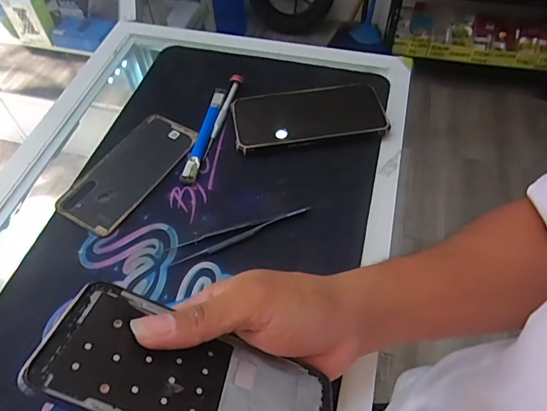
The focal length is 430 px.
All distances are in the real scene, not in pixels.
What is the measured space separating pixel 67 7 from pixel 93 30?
0.504 feet

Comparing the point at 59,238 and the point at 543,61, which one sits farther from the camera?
the point at 543,61

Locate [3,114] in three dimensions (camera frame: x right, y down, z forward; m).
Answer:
(-1.294, -0.435, 2.054)

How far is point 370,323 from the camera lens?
0.277 m

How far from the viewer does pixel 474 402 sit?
0.814ft

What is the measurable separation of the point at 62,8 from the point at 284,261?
1556mm

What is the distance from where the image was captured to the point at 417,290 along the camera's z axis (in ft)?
0.966

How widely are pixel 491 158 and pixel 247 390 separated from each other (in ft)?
6.115

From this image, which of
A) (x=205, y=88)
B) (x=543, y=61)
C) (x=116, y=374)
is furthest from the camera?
(x=543, y=61)

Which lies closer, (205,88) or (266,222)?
(266,222)

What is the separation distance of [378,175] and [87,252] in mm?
292

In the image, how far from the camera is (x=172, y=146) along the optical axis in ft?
1.524

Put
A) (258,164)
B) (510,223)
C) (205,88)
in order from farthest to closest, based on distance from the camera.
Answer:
(205,88)
(258,164)
(510,223)

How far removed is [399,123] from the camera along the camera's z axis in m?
0.464

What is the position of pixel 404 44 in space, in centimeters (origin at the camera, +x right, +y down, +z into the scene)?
(61.9, -76.3, 202.8)

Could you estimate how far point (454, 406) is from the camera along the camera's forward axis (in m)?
0.269

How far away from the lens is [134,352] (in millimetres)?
222

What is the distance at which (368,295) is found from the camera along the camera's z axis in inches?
11.24

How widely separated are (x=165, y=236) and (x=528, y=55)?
2039 mm

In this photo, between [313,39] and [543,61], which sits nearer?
[543,61]

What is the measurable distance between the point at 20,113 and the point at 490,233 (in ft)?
6.402

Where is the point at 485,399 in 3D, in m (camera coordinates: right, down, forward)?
(0.118, 0.108, 0.239)

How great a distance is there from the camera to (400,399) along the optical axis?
369 mm
